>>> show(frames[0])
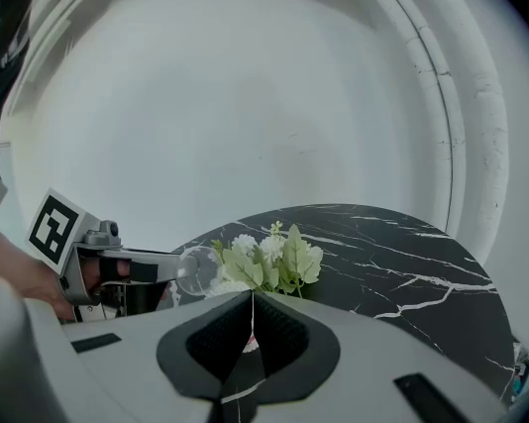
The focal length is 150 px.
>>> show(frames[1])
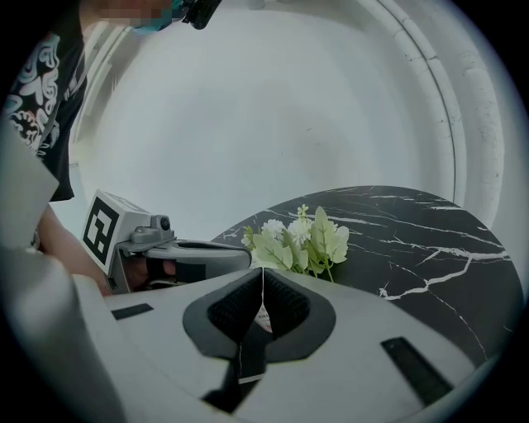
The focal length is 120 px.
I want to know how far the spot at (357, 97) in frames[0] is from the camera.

It's about 19.8 in away.

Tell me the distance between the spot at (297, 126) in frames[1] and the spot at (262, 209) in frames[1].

Estimated: 17.1 in.

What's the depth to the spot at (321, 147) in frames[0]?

Approximately 22.5 in.

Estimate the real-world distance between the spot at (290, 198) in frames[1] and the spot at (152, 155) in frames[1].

It comes to 38.3 in.

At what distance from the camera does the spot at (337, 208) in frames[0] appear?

About 18.8 in.

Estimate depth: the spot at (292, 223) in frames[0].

Its depth is about 18.2 in.

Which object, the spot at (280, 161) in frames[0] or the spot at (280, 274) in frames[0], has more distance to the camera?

The spot at (280, 161) in frames[0], by depth.

